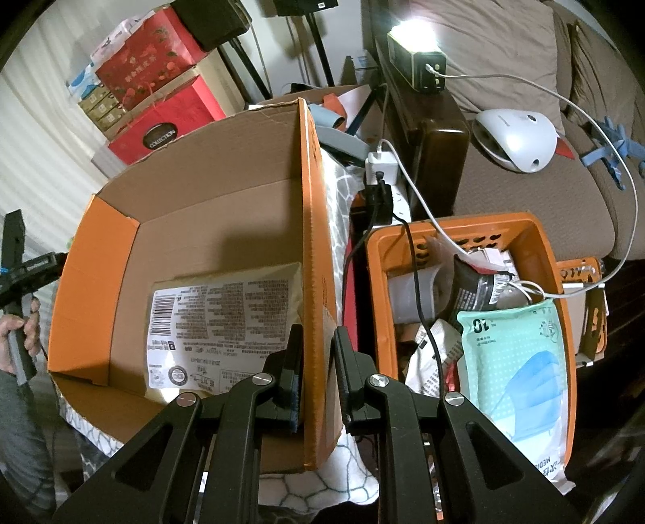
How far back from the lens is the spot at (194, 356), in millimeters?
147 mm.
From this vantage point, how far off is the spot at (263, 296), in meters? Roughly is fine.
0.15 m.
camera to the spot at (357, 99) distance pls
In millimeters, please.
541 mm.
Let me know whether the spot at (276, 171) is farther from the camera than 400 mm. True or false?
False.
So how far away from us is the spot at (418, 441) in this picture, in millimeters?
49 mm.
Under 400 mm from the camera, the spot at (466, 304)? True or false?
True.
